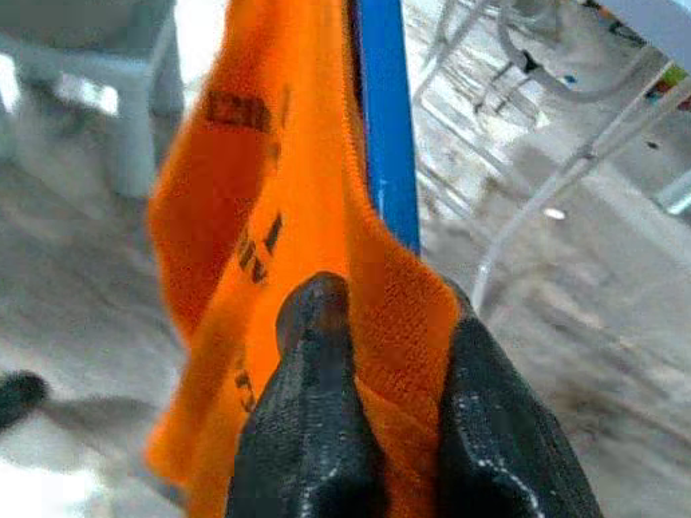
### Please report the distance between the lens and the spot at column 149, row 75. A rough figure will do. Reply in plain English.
It's about 90 cm away.

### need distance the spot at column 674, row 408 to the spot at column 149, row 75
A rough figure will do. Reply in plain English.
About 133 cm apart.

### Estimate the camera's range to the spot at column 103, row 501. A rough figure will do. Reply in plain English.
Around 78 cm.

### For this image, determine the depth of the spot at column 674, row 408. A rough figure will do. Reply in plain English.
The spot at column 674, row 408 sits about 126 cm away.

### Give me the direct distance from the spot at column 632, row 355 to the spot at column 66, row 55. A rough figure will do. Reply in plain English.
~134 cm

